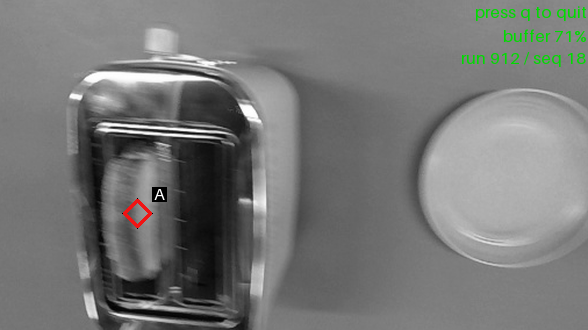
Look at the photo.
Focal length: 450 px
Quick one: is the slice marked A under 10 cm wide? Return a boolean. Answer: True
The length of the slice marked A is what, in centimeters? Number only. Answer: 10.4
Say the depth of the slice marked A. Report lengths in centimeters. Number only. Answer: 31.4
